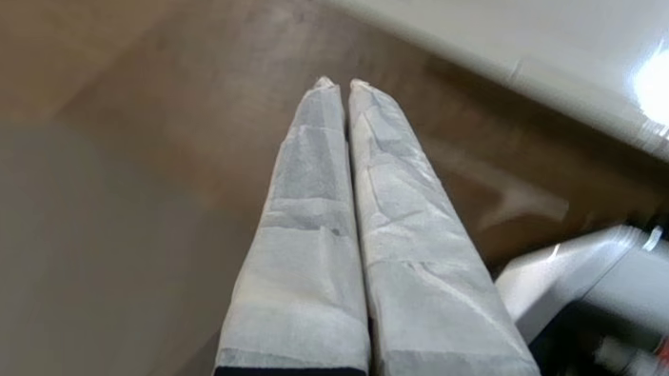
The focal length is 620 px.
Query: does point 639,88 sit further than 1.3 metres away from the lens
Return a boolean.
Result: false
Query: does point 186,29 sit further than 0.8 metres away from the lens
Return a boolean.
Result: true
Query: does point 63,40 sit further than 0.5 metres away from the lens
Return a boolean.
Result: true
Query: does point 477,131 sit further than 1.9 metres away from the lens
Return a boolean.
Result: false
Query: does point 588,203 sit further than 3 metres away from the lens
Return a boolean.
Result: false
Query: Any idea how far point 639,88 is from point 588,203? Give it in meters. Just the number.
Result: 0.437
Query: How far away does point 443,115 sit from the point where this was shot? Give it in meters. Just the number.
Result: 1.098
